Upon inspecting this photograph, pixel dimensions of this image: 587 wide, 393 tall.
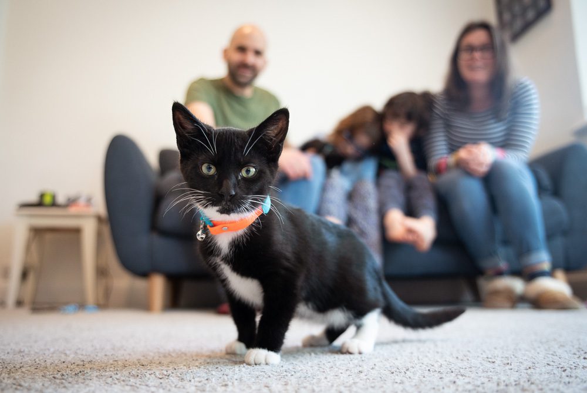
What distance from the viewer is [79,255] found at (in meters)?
2.31

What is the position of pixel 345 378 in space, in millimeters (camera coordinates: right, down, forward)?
(73, 255, 552)

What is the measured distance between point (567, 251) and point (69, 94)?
280 cm

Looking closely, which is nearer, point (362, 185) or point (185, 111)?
point (185, 111)

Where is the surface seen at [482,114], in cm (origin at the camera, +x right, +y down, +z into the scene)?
(93, -40, 194)

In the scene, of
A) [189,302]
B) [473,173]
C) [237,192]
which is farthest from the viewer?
[189,302]

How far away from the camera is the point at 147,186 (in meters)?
1.74

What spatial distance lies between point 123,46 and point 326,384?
2517mm

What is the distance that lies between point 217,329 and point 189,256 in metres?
0.61

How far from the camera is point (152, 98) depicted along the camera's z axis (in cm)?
253

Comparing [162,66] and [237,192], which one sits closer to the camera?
[237,192]

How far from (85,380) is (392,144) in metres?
1.61

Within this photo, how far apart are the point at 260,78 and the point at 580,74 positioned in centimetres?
195

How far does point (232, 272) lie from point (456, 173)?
129 centimetres

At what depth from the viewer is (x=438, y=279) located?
2.36m

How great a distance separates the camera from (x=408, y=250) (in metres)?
1.74

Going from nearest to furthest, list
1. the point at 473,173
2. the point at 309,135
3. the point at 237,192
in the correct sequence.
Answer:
the point at 237,192
the point at 473,173
the point at 309,135

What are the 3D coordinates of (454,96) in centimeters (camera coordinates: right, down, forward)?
(81, -50, 197)

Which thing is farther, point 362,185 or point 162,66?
point 162,66

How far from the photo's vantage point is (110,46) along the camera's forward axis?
7.95 ft

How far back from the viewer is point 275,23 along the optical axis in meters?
2.79

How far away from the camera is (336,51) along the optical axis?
288 cm

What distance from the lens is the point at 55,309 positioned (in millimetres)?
1744
